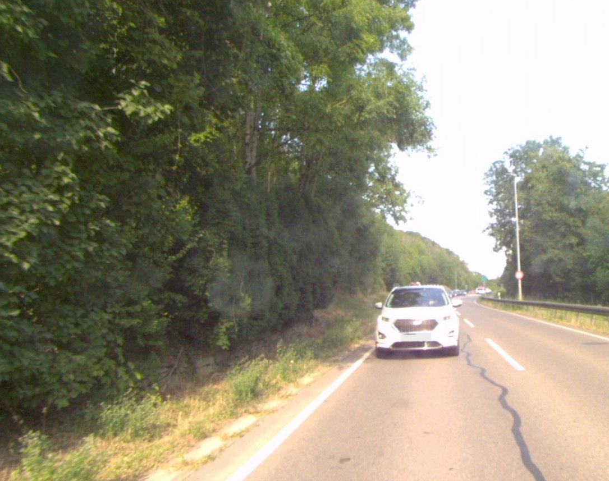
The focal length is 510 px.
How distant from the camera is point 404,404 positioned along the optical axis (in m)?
7.09

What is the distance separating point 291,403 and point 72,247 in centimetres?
384

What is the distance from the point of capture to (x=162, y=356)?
8.57 meters

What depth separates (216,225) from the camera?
316 inches

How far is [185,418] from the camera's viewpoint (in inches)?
288

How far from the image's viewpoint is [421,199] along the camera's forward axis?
4044 cm

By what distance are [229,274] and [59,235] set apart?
3354 millimetres

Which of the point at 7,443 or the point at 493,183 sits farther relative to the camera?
the point at 493,183

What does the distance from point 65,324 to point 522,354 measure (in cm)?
965

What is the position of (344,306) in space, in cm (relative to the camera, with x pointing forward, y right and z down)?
(3040, 256, 392)

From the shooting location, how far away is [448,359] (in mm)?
11268

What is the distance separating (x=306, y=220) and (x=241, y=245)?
6.03 meters

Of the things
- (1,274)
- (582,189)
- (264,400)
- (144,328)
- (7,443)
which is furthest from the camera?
(582,189)

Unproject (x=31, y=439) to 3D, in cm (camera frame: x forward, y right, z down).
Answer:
(619, -280, 217)

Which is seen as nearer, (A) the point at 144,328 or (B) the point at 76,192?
(B) the point at 76,192

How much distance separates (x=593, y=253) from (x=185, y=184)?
97.8ft

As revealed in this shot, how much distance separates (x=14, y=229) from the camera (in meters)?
5.36

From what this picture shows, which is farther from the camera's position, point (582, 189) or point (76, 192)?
point (582, 189)

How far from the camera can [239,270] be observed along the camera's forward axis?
9224 millimetres

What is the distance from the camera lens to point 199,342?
28.2 ft

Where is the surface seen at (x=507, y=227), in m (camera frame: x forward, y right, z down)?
(66.05, 27.79, -2.01)

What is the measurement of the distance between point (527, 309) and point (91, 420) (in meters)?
31.2

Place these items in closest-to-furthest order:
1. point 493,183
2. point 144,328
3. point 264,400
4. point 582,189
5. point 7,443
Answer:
point 7,443
point 264,400
point 144,328
point 582,189
point 493,183
